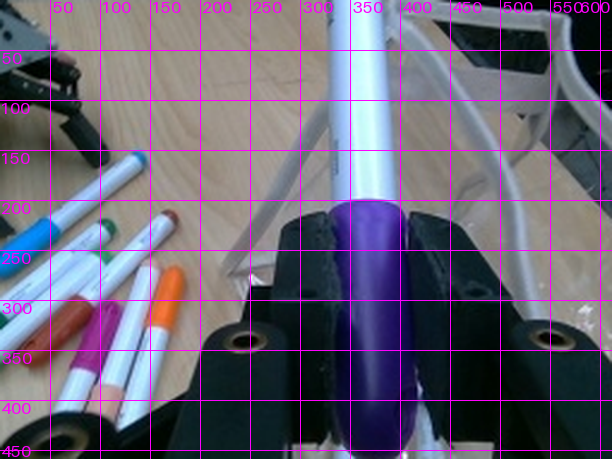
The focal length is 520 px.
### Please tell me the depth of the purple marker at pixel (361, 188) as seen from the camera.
4.6 inches

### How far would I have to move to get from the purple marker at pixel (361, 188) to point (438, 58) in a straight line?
5.1 inches

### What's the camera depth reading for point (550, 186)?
19.6 inches

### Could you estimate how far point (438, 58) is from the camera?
8.7 inches

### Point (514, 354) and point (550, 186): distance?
19.0 inches

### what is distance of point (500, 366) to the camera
2.9 inches

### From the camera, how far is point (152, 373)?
12.0 inches

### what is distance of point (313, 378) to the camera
3.1 inches

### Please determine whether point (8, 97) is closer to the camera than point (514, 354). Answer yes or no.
no

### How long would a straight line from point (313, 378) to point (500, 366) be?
1.1 inches

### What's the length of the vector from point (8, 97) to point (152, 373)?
8.3 inches

